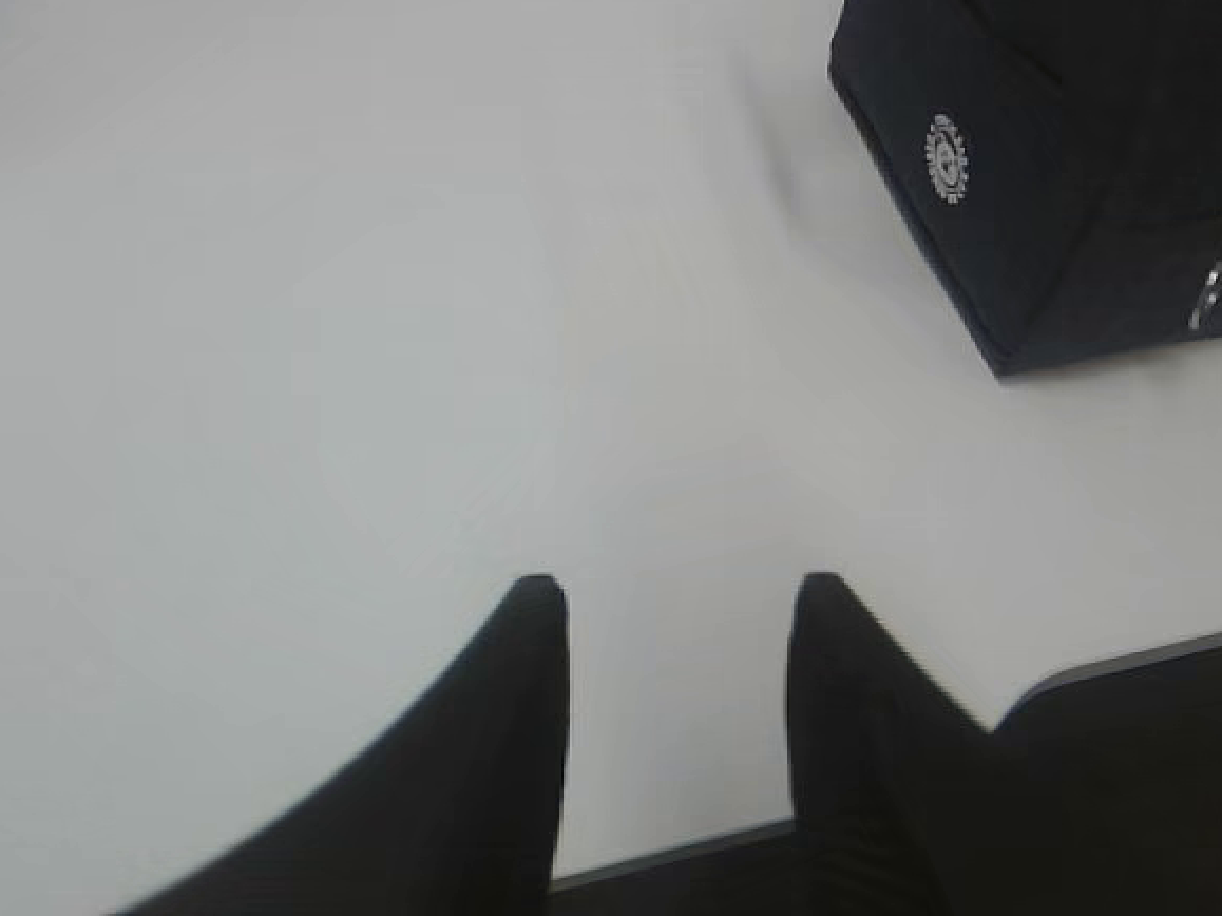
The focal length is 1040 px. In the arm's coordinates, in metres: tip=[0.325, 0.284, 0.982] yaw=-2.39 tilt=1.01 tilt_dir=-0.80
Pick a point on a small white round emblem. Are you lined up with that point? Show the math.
Small white round emblem: at (948, 153)
Spot straight below the gripper: below the picture
Offset right in the picture ≈ 0.107 m
Offset up in the picture ≈ 0.280 m
Picture right, in the arm's axes = (cos(yaw), sin(yaw)) = (cos(-2.39), sin(-2.39)) = (-0.731, -0.683)
Picture up, in the arm's axes = (-sin(yaw), cos(yaw)) = (0.683, -0.731)
Move = offset right · picture right + offset up · picture up = 0.107 · (-0.731, -0.683) + 0.280 · (0.683, -0.731) = (0.113, -0.278) m
Goal = tip + move = (0.325, 0.284) + (0.113, -0.278) = (0.438, 0.006) m
Length of the move = √(0.113² + (-0.278)²) = 0.300 m
Lined up (within 0.02 m)? 0.300 ≥ 0.02, so no
